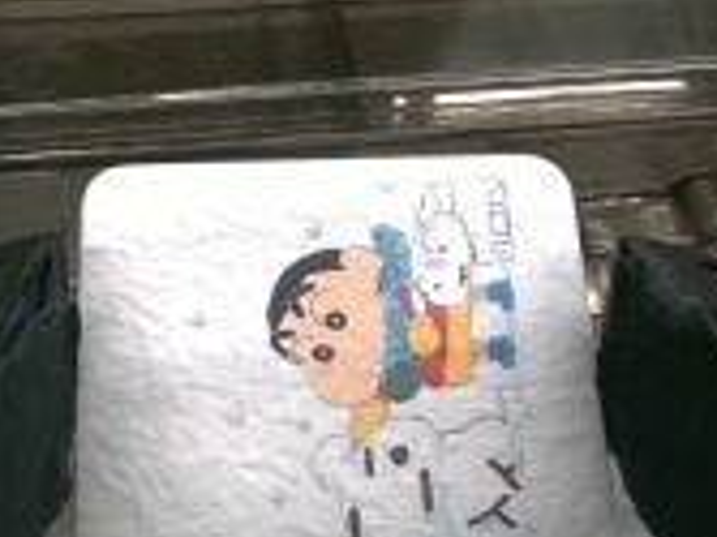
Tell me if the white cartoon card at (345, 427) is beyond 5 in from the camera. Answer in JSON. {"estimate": false}
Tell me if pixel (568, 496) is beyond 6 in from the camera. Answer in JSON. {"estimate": false}
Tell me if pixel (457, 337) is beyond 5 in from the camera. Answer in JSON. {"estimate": false}
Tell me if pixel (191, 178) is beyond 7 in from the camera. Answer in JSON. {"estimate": false}
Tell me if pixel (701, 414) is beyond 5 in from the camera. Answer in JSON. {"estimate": false}
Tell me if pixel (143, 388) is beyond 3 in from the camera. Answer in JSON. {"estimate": true}
